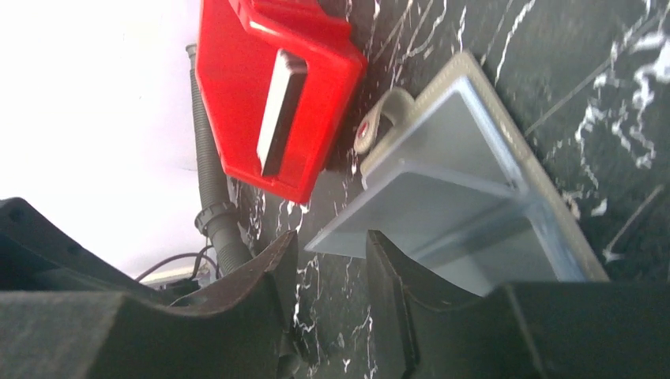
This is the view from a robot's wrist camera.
1. closest to cam between the spot at (349,235) and the spot at (585,34)?
A. the spot at (585,34)
B. the spot at (349,235)
A
2. What distance is the spot at (389,253) from the camera at?
A. 109 millimetres
B. 58 millimetres
A
3. The spot at (70,106) vs the spot at (93,219): is the first one nearer the camera?
A. Yes
B. No
A
